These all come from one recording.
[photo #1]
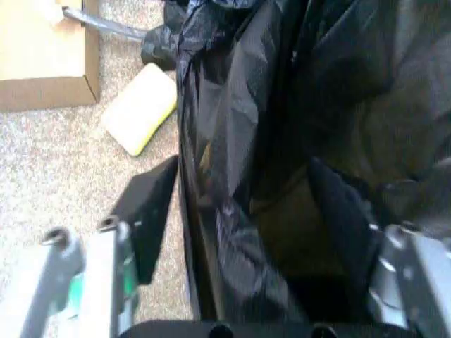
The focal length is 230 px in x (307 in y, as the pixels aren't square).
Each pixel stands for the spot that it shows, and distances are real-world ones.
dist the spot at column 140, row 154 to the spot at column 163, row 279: 5.9 inches
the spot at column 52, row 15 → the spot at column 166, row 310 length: 13.5 inches
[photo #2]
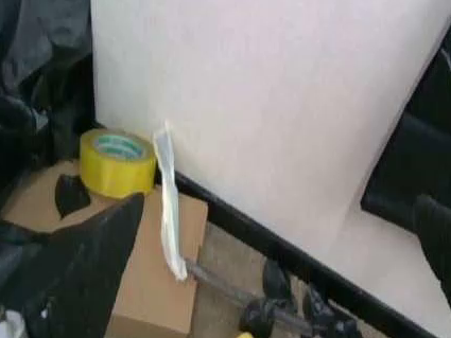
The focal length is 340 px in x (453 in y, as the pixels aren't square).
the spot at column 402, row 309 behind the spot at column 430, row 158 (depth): 6.9 inches
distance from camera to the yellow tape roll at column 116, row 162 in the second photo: 21.3 inches
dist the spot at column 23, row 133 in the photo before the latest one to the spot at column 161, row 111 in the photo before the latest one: 8.2 inches
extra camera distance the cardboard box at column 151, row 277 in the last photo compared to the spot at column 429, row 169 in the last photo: 4.0 inches
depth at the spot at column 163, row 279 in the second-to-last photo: 12.8 inches
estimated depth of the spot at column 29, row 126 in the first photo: 13.7 inches
